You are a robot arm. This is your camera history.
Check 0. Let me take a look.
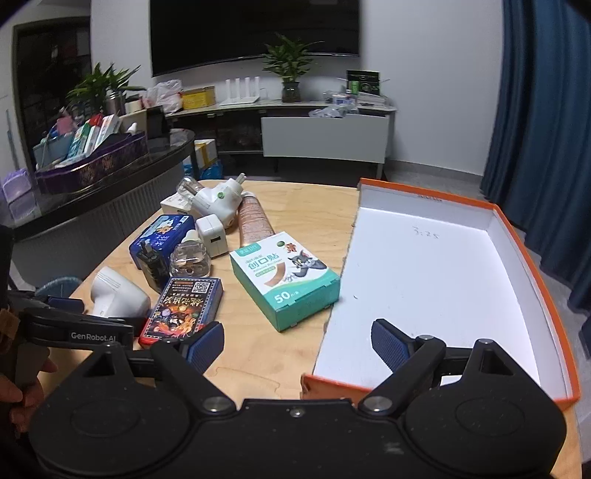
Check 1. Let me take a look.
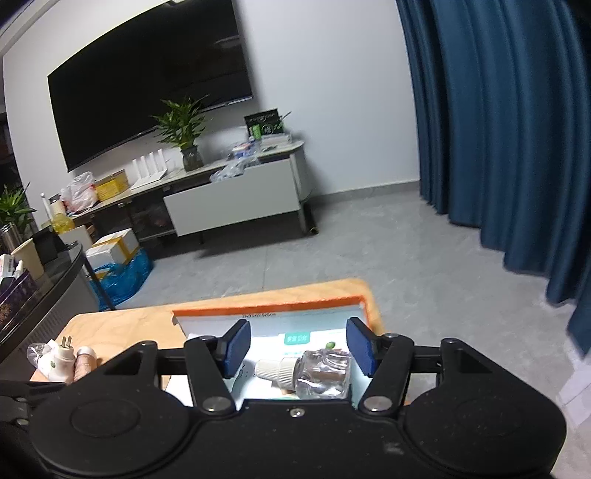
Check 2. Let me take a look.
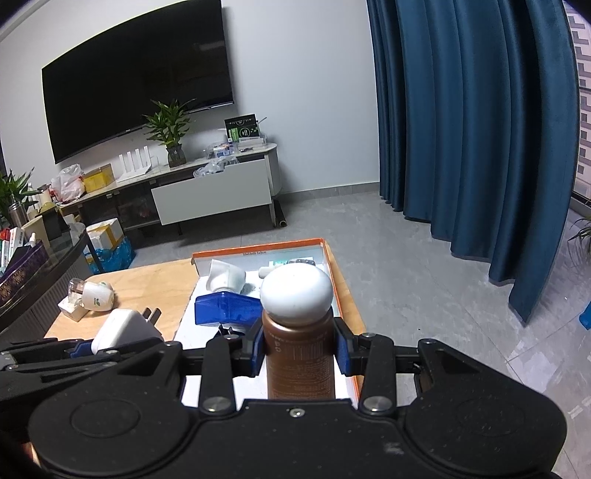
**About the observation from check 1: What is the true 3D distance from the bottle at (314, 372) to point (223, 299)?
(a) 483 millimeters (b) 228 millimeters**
(b)

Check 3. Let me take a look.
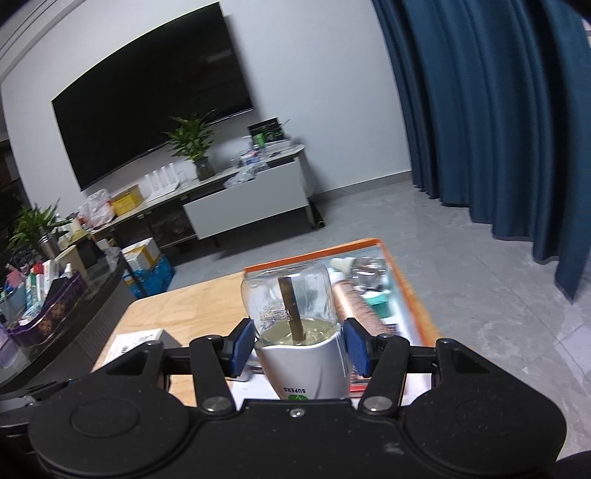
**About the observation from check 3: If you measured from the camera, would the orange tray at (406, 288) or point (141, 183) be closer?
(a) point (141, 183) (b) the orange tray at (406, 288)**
(b)

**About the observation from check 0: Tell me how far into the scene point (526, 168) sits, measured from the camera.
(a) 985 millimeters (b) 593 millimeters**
(a)

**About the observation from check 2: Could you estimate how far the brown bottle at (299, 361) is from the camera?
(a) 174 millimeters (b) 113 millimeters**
(b)

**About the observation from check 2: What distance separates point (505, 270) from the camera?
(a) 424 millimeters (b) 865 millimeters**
(b)

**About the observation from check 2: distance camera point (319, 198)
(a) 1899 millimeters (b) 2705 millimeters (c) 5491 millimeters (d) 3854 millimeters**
(a)

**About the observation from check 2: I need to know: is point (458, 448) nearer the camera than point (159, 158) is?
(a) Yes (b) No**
(a)

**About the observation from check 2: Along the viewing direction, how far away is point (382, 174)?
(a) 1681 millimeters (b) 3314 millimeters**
(a)

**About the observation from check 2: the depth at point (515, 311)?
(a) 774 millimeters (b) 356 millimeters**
(a)

